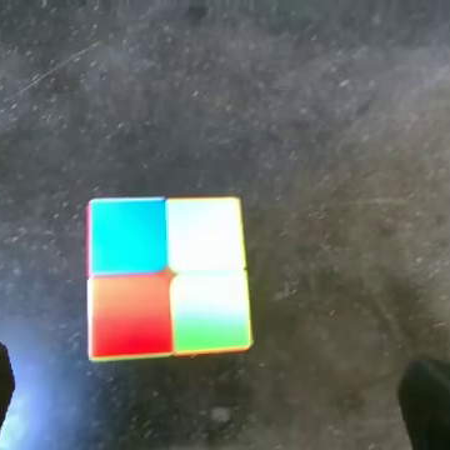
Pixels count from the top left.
How much farther forward along the approach axis is the two-by-two puzzle cube seen at (169,278) than the fingertips?
Approx. 3.2 centimeters.
Relative to the TCP, is the two-by-two puzzle cube seen at (169,278) off to the right? Yes or no?
No.
